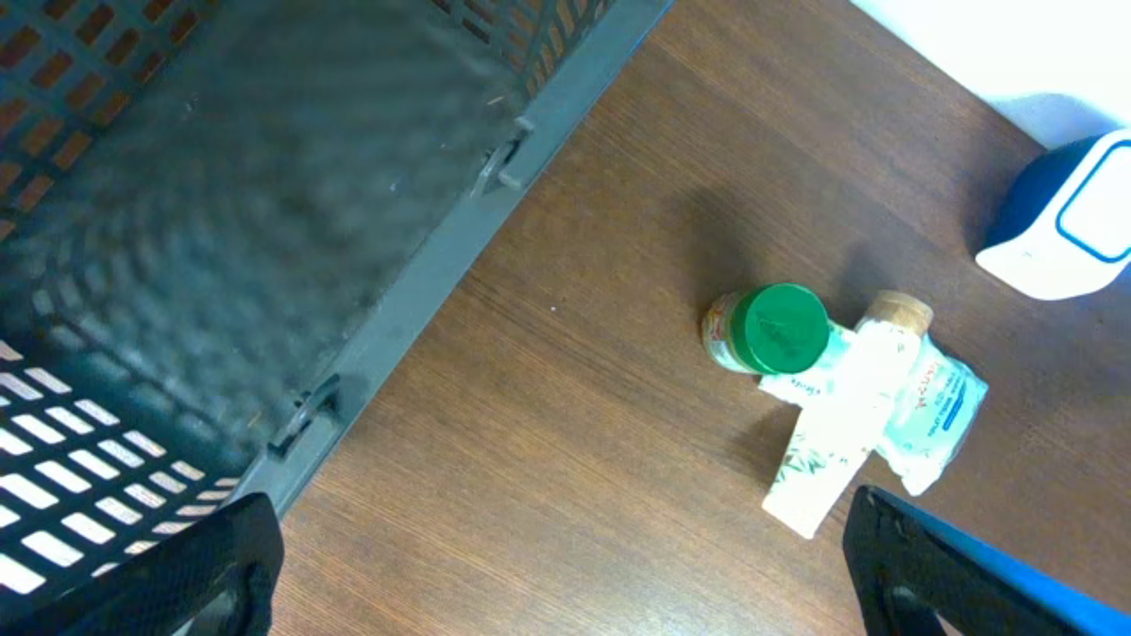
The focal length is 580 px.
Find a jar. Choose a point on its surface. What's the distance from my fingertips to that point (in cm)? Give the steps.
Where the fingertips would meet: pixel (561, 522), depth ≈ 9.5 cm
Jar: pixel (767, 327), depth ≈ 40.5 cm
Forward = object depth - fingertip depth = 40.5 - 9.5 = 31.0 cm
Right of the fingertips ≈ 14.2 cm
Down from the fingertips ≈ -2.8 cm
Distance = √(forward² + right² + down²) = √(31.0² + 14.2² + (-2.8)²) = 34.2 cm
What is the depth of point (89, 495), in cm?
29.6
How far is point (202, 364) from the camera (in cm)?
39.8
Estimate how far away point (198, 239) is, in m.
0.40
